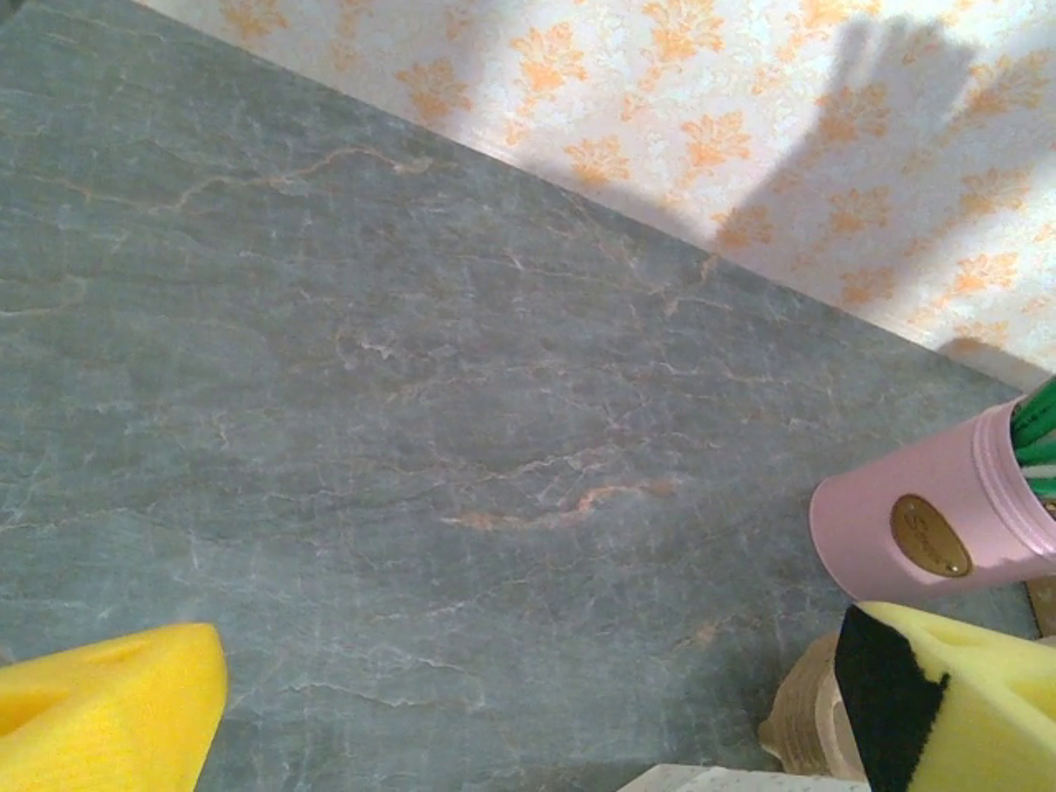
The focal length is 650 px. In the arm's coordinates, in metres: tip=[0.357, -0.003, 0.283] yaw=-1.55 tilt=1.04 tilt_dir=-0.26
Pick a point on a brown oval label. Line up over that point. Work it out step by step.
Brown oval label: at (921, 532)
Where the gripper would land: (298, 728)
Gap right in the picture: about 0.354 m
Gap up in the picture: about 0.114 m
Picture right, in the arm's axes = (cos(yaw), sin(yaw)) = (cos(-1.55), sin(-1.55)) = (0.021, -1.000)
Picture up, in the arm's axes = (-sin(yaw), cos(yaw)) = (1.000, 0.021)
Move = gap right * picture right + gap up * picture up = 0.354 * (0.021, -1.000) + 0.114 * (1.000, 0.021) = (0.121, -0.352) m
New position = tip + move = (0.357, -0.003) + (0.121, -0.352) = (0.478, -0.355) m
Length of the move = sqrt(0.121^2 + (-0.352)^2) = 0.372 m
Lined up before the move (within 0.02 m)? 0.372 >= 0.02, so no
